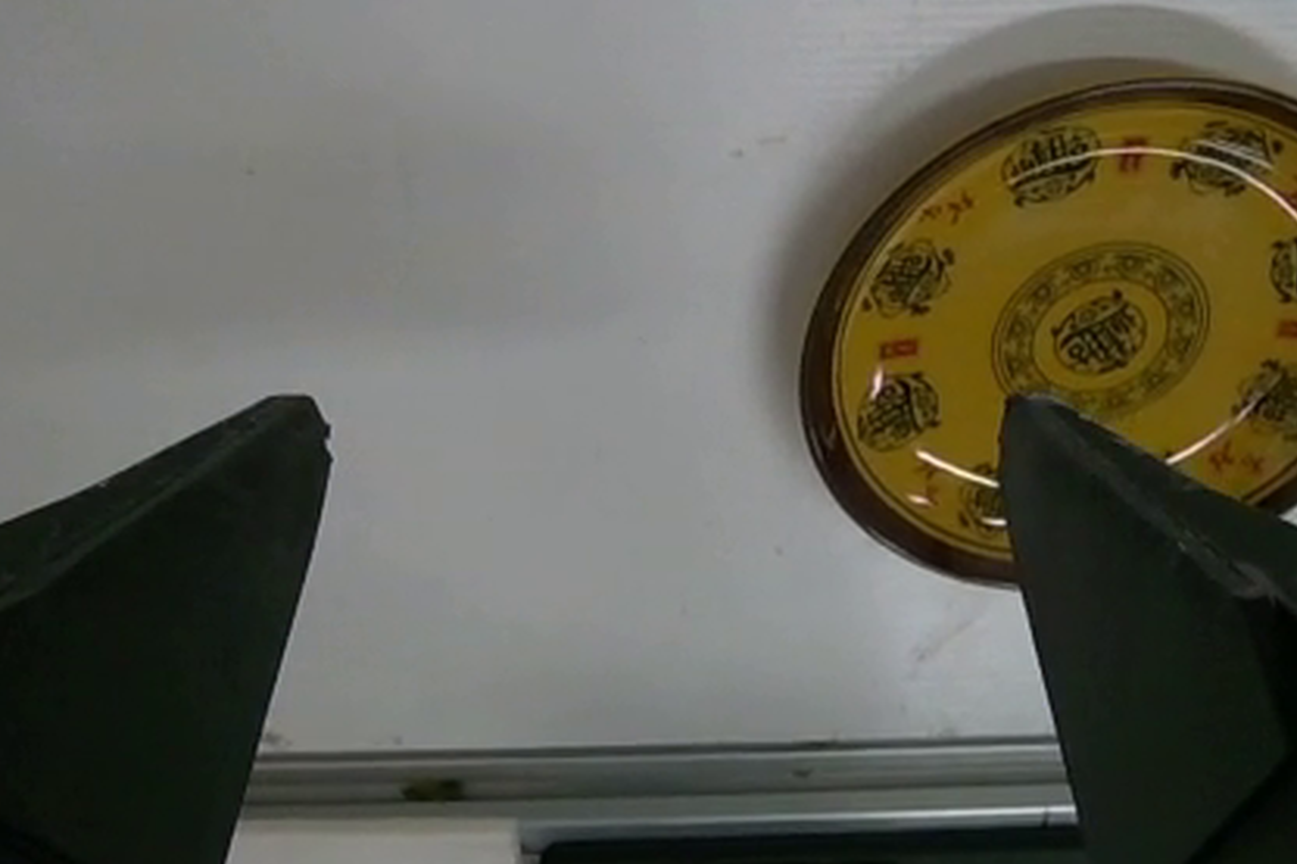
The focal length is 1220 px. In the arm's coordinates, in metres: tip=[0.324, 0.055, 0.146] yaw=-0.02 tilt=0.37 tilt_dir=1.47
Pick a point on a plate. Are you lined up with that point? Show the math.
Plate: at (1186, 257)
Spot straight below the gripper: (653, 59)
Offset right in the image ≈ 0.127 m
Offset up in the image ≈ -0.051 m
Image right, in the arm's axes = (cos(yaw), sin(yaw)) = (cos(-0.02), sin(-0.02)) = (1.000, -0.020)
Image up, in the arm's axes = (-sin(yaw), cos(yaw)) = (0.020, 1.000)
Move = offset right × image right + offset up × image up = 0.127 × (1.000, -0.020) + (-0.051) × (0.020, 1.000) = (0.126, -0.054) m
New position = tip + move = (0.324, 0.055) + (0.126, -0.054) = (0.450, 0.001) m
Length of the move = √(0.126² + (-0.054)²) = 0.137 m
Lined up (within 0.02 m)? 0.137 ≥ 0.02, so no
